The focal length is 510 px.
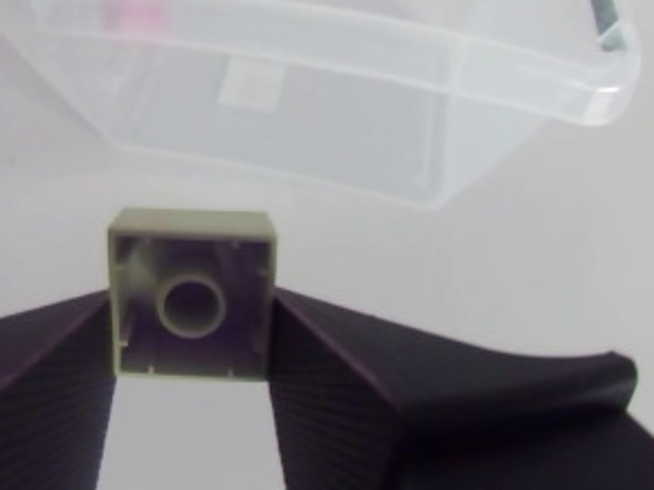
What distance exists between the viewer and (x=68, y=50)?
225 millimetres

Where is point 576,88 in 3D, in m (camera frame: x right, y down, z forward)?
(0.081, -0.044, 0.143)

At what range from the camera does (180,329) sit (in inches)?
3.94

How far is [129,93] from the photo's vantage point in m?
0.321

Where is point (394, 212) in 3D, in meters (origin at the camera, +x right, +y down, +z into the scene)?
(0.042, -0.019, 0.315)

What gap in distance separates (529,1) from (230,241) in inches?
8.89

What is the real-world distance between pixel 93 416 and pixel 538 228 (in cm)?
30.1

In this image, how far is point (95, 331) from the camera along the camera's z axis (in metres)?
0.084

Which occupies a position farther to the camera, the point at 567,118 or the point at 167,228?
the point at 567,118

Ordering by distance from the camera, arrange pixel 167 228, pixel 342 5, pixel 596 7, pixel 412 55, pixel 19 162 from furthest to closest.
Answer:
pixel 342 5
pixel 19 162
pixel 596 7
pixel 412 55
pixel 167 228

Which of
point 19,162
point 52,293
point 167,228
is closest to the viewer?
point 167,228

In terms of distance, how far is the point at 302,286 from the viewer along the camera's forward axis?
0.976ft

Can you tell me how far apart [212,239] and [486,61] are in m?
0.099

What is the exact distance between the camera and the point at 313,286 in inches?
11.74

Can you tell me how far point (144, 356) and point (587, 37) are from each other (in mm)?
200

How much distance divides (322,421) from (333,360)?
0.011m

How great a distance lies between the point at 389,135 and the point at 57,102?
0.236m

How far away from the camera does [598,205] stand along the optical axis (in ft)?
1.078

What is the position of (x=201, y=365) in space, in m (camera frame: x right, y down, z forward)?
(-0.025, 0.026, 0.104)

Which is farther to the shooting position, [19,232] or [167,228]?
[19,232]

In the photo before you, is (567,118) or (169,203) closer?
(567,118)

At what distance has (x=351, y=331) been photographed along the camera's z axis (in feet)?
0.262

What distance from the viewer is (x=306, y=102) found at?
33.1 cm
